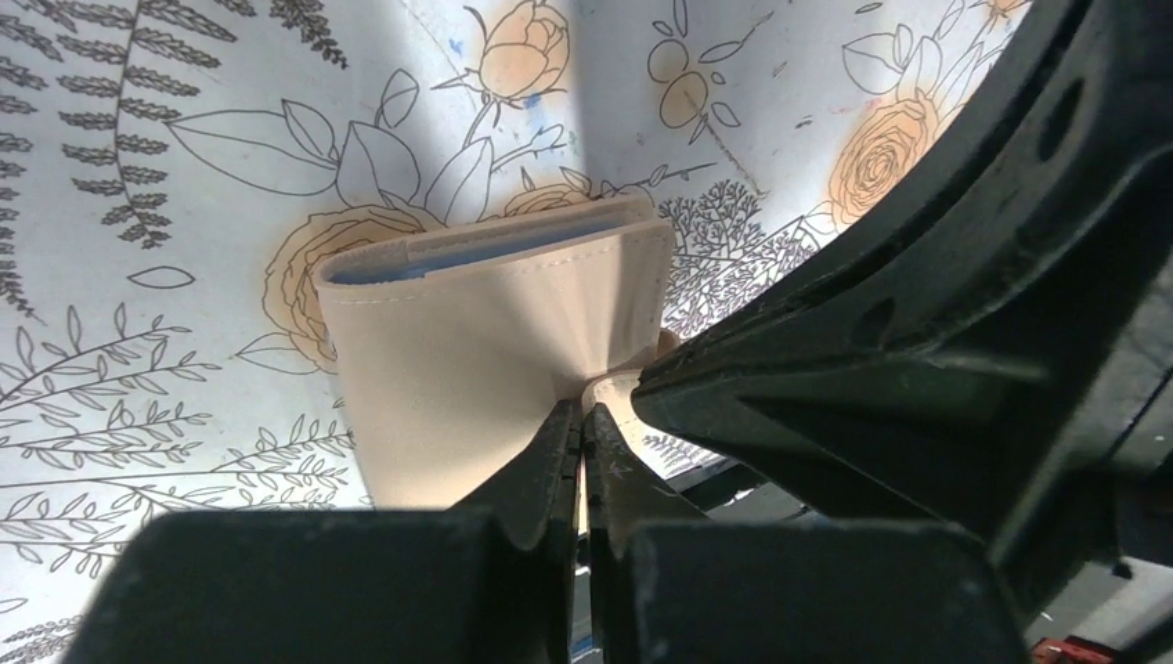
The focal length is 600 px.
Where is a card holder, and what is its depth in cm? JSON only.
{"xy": [498, 310], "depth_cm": 12.0}
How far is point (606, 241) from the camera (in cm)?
12.3
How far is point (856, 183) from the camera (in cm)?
17.4
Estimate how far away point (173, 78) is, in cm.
9.0
